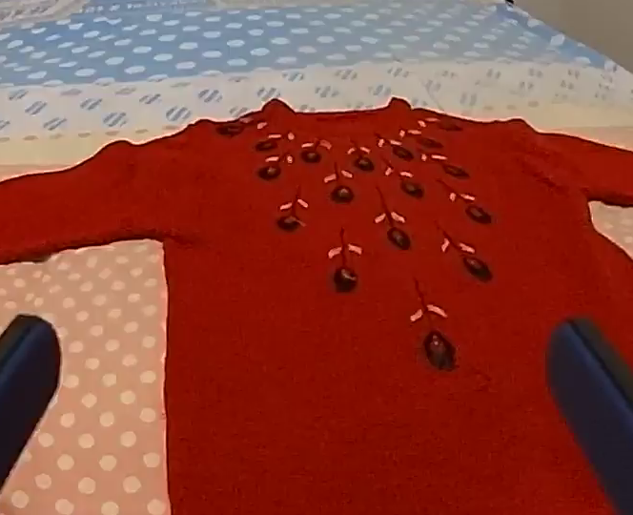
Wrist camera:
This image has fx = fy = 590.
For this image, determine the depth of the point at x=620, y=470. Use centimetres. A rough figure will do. around 8 centimetres
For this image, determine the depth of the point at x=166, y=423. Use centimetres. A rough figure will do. around 31 centimetres
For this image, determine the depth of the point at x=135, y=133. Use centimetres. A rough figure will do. around 60 centimetres
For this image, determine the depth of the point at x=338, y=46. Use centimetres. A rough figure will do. around 85 centimetres
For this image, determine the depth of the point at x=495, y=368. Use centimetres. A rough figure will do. around 34 centimetres
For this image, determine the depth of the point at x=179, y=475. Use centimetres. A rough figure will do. around 29 centimetres
